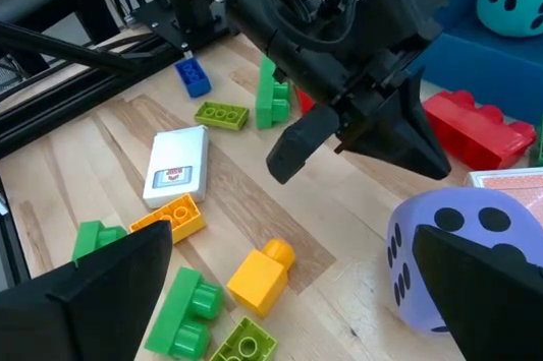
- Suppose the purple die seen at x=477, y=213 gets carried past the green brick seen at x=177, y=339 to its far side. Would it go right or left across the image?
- left
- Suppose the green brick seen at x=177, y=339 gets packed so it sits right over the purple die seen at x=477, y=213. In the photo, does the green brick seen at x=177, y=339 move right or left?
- right
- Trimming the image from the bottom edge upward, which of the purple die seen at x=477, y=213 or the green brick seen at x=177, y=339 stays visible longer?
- the purple die
